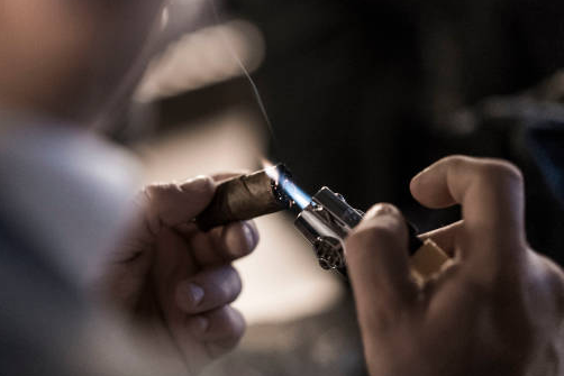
* **the metal lighter at (338,227) aperture needed:** 3.0 cm
* **the metal lighter at (338,227) end-to-end length:** 7.1 cm
